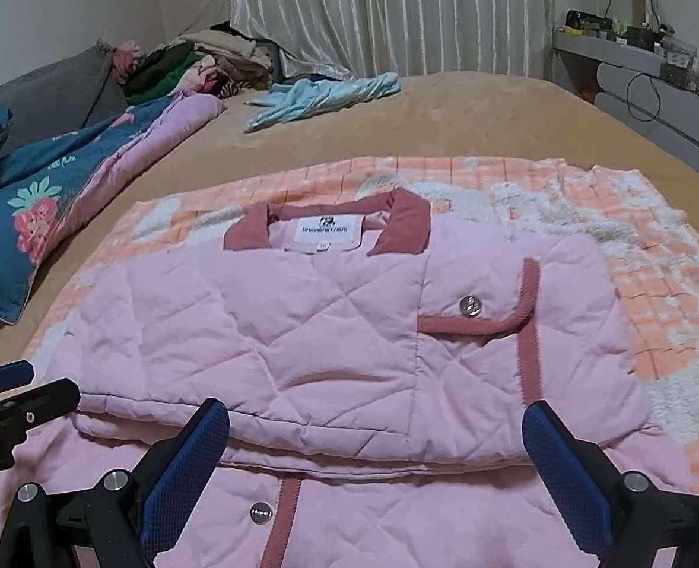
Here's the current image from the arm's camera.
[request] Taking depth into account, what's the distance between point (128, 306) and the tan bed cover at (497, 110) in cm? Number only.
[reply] 91.4
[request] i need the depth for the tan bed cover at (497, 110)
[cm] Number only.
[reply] 81.3
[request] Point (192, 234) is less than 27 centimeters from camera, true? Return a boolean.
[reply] false
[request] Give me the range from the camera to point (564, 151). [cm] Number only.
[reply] 56.8
